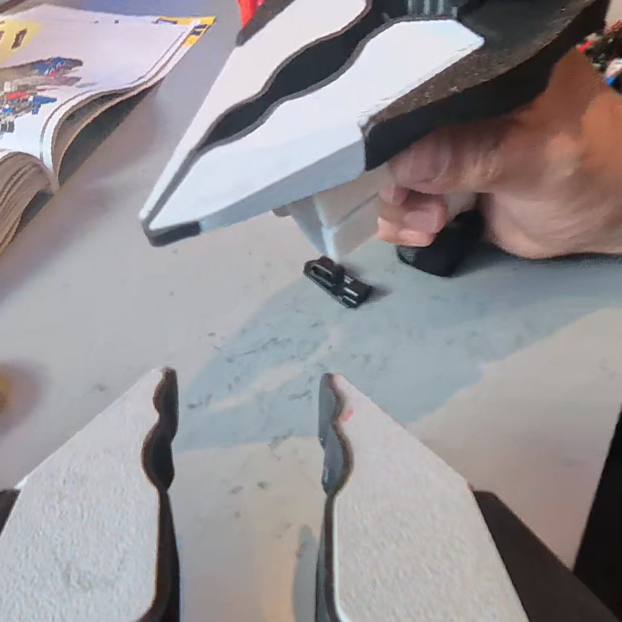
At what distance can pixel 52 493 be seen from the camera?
8.3cm

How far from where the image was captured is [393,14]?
20.9cm

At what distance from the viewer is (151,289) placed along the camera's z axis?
272 millimetres

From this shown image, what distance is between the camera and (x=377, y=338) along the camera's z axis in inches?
9.77

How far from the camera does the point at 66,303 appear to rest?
0.265m

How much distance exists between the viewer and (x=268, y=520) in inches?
7.14
